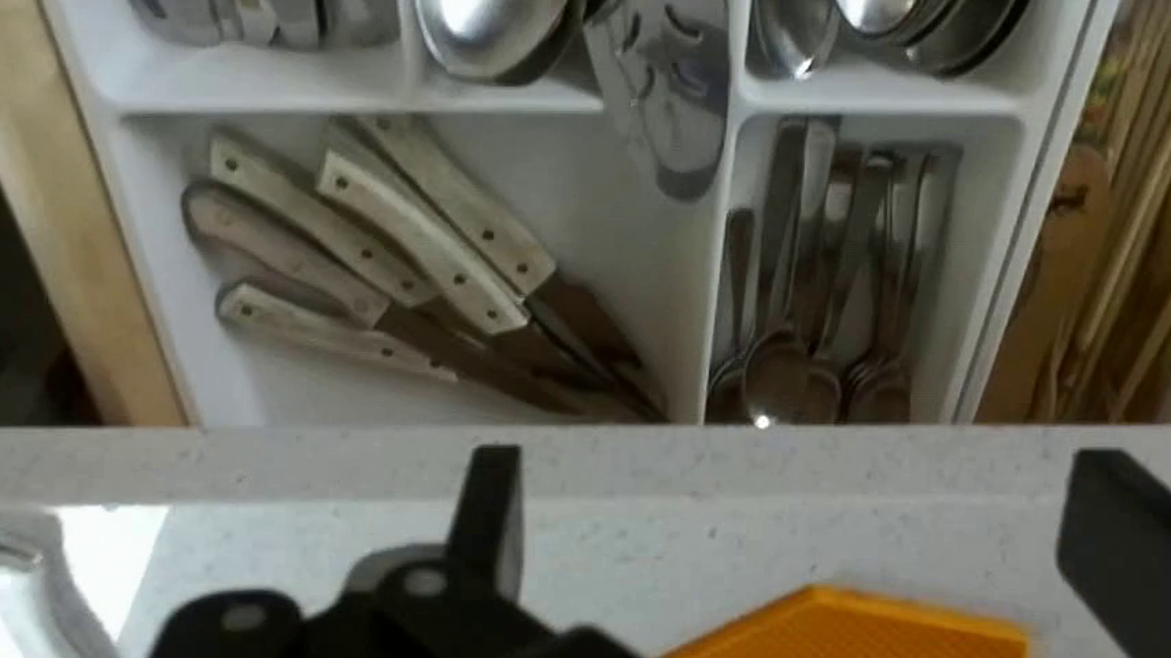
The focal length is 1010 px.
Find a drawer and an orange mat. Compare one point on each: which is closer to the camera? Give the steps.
Drawer: at (10, 151), depth ~ 34.7 cm
Orange mat: at (853, 653), depth ~ 40.9 cm
Depths: 34.7 < 40.9
Closer to the camera: drawer
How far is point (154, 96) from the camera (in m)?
0.372
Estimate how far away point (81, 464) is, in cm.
35.9
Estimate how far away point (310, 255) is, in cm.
44.6
